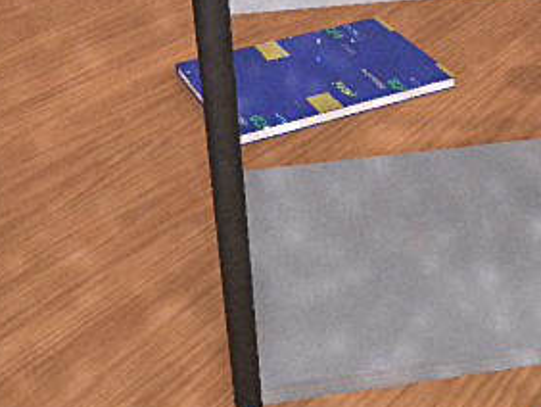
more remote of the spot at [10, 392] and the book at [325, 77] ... The book at [325, 77].
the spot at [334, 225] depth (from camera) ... 64.9 centimeters.
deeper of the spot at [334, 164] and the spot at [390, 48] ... The spot at [390, 48].
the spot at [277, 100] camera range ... 80.6 centimeters.
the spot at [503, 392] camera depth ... 53.6 centimeters.
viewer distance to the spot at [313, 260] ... 62.0 centimeters.
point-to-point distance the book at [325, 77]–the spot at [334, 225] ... 22.9 centimeters.
